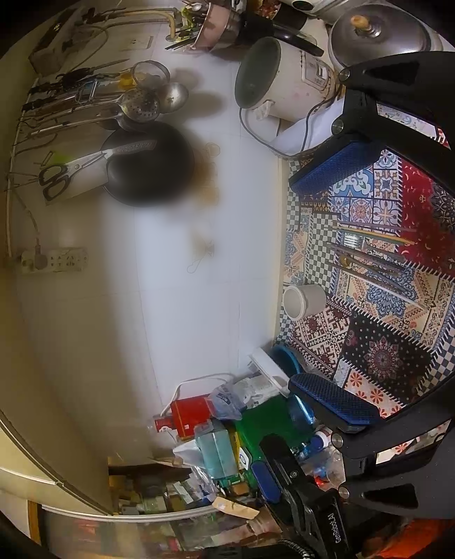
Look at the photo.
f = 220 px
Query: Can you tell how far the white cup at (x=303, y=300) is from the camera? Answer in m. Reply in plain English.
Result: As far as I can tell, the white cup at (x=303, y=300) is 0.507 m from the camera.
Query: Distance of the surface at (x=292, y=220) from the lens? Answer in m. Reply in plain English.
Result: The camera sees the surface at (x=292, y=220) at a depth of 0.627 m.
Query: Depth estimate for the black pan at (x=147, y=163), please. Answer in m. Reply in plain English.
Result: The distance between the lens and the black pan at (x=147, y=163) is 0.399 m.
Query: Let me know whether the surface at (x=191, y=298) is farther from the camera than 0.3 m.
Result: yes
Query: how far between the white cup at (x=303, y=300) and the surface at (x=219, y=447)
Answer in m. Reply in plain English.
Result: A string stretched from the white cup at (x=303, y=300) to the surface at (x=219, y=447) would measure 0.518 m.
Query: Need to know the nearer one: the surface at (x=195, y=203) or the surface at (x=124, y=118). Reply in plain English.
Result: When the surface at (x=195, y=203) and the surface at (x=124, y=118) are compared by distance to the camera, the closer is the surface at (x=124, y=118).
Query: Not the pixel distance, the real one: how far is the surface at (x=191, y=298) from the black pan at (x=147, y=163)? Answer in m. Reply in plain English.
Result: Measured in 3D, the distance from the surface at (x=191, y=298) to the black pan at (x=147, y=163) is 0.382 m.
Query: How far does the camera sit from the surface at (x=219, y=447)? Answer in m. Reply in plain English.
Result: The image puts the surface at (x=219, y=447) at a depth of 0.538 m.
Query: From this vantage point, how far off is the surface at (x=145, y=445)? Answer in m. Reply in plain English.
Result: In this image, the depth of the surface at (x=145, y=445) is roughly 0.695 m.
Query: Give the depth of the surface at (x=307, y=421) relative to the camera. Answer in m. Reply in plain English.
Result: The surface at (x=307, y=421) appears at a camera distance of 0.536 m.
